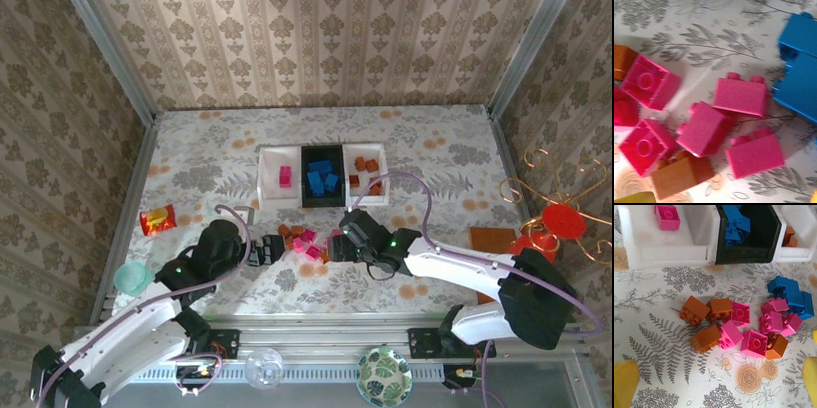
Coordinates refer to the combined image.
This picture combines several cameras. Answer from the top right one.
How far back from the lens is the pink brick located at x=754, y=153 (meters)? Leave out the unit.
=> 0.127
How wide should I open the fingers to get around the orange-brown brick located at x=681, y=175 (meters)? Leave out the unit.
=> 0.019
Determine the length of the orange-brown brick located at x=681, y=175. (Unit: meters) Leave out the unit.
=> 0.042
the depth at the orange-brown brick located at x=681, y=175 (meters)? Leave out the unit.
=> 0.137
